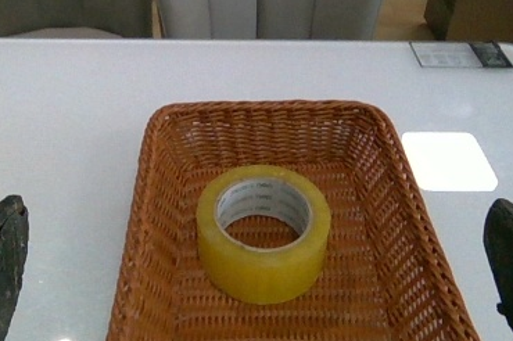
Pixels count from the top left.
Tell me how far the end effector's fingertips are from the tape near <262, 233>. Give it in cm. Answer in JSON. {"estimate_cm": 42.2}
